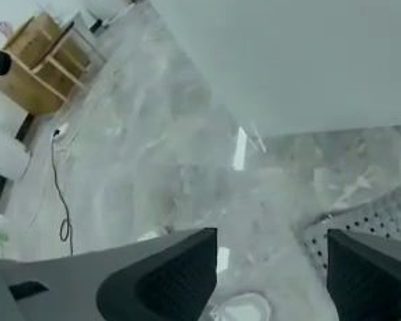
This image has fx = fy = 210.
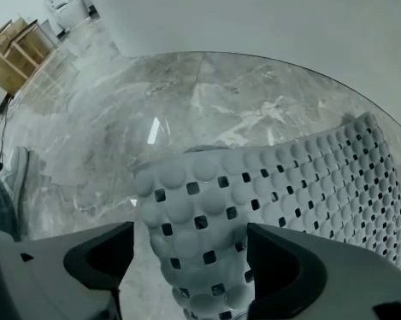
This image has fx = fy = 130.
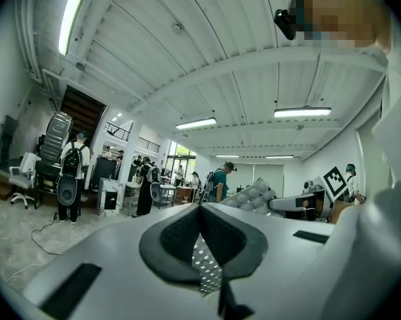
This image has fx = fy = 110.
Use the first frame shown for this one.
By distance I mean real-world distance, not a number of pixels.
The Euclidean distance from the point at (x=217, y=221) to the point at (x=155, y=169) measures 0.333m.
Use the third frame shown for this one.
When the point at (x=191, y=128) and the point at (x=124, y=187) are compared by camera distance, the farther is the point at (x=191, y=128).
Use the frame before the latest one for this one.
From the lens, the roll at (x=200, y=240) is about 0.089m away.
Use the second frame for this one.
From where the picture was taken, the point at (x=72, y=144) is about 0.184m away.
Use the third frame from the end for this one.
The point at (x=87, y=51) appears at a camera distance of 2.075m.
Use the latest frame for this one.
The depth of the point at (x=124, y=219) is 1.959m.
